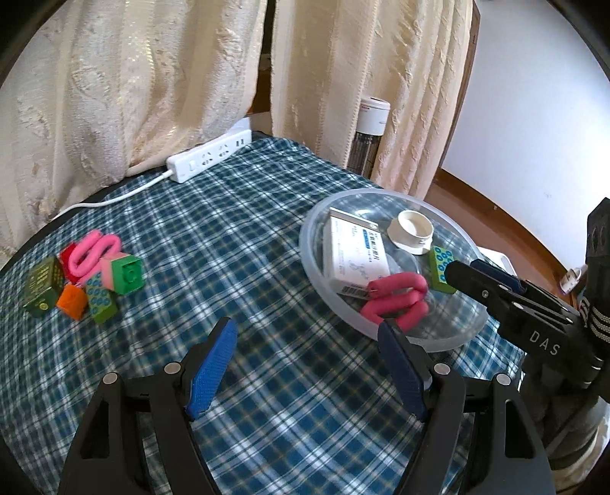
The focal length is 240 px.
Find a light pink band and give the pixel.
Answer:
(93, 251)

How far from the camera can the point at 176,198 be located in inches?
12.21

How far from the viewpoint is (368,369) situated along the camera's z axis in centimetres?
17.4

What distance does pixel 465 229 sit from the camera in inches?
65.32

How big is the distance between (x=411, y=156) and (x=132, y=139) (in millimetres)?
1194

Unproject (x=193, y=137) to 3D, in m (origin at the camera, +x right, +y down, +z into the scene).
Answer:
(-0.180, -0.193, 0.310)

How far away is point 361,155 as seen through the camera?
62.0cm

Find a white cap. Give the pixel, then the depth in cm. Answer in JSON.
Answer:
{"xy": [413, 230], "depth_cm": 28.3}

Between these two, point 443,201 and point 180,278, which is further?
point 443,201

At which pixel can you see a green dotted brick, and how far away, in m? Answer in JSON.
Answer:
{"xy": [440, 267], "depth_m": 0.237}

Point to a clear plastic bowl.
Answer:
[449,335]

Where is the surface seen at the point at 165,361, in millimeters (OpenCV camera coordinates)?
(-118, 88, 158)

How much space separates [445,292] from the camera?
234mm

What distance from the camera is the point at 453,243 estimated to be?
0.925ft

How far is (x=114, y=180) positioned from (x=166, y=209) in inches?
6.60

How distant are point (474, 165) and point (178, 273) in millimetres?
2627

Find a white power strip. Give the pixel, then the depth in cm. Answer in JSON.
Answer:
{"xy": [209, 154], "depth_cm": 36.3}

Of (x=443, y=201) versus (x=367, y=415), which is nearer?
(x=367, y=415)

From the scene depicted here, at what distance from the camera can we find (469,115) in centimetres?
156.2

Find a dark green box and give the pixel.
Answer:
(42,286)

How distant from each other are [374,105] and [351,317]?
0.563 meters

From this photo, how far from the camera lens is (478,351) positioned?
181 mm

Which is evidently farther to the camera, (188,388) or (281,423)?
(281,423)
